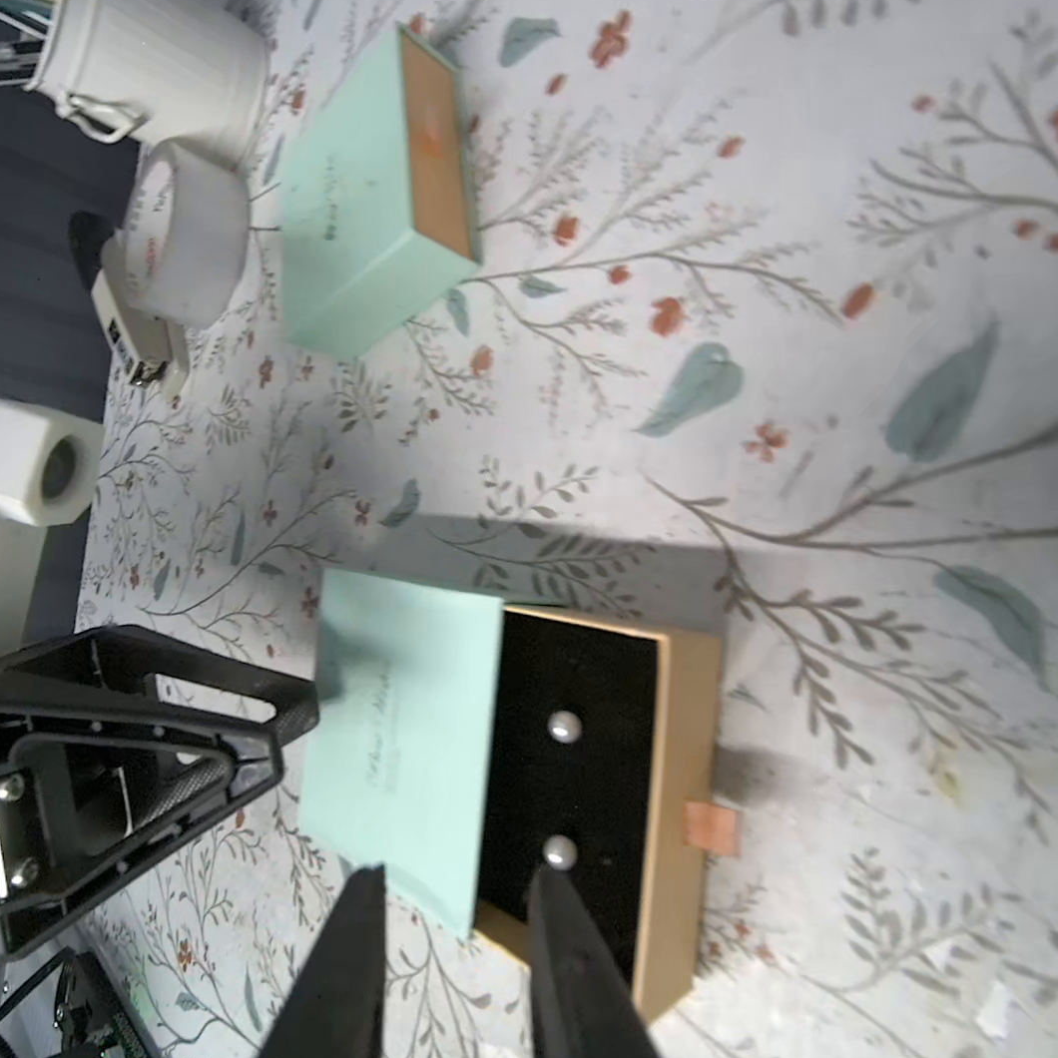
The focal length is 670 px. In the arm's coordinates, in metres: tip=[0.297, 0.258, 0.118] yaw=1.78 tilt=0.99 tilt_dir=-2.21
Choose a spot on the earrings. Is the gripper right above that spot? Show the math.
Earrings: at (560, 727)
Going straight down, the gripper lands at: (735, 822)
Gap right in the image ≈ -0.044 m
Gap up in the image ≈ 0.019 m
Image right, in the arm's axes = (cos(yaw), sin(yaw)) = (cos(1.78), sin(1.78)) = (-0.208, 0.978)
Image up, in the arm's axes = (-sin(yaw), cos(yaw)) = (-0.978, -0.208)
Move = gap right × image right + gap up × image up = -0.044 × (-0.208, 0.978) + 0.019 × (-0.978, -0.208) = (-0.009, -0.047) m
Goal = tip + move = (0.297, 0.258) + (-0.009, -0.047) = (0.288, 0.211) m
Length of the move = √((-0.009)² + (-0.047)²) = 0.048 m
Lined up (within 0.02 m)? 0.048 ≥ 0.02, so no
